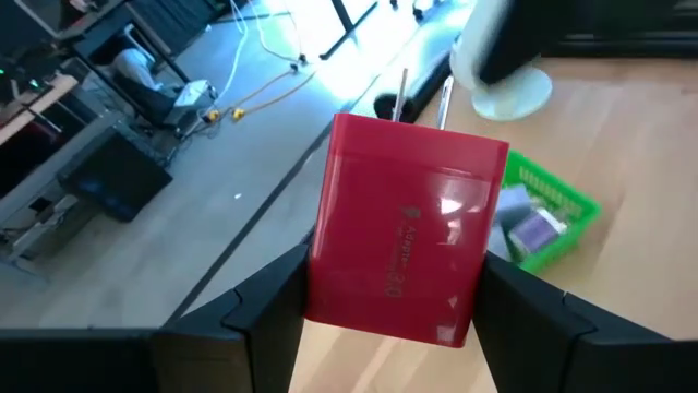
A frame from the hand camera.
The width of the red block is 44 mm.
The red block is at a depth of 91 mm.
